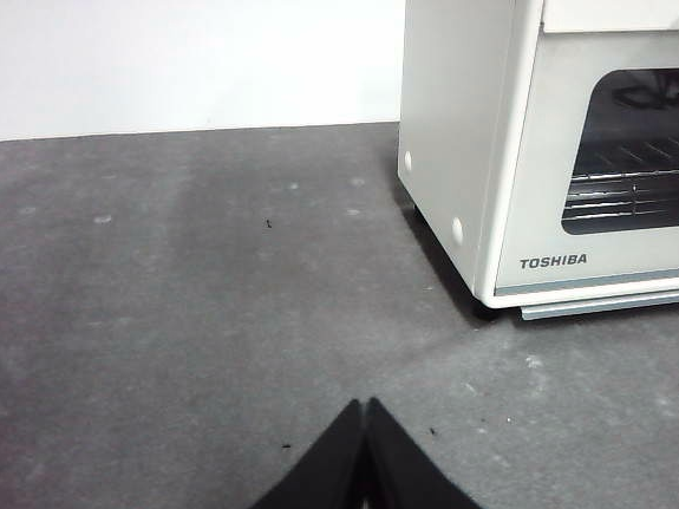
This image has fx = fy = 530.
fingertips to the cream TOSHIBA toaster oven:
201 mm.
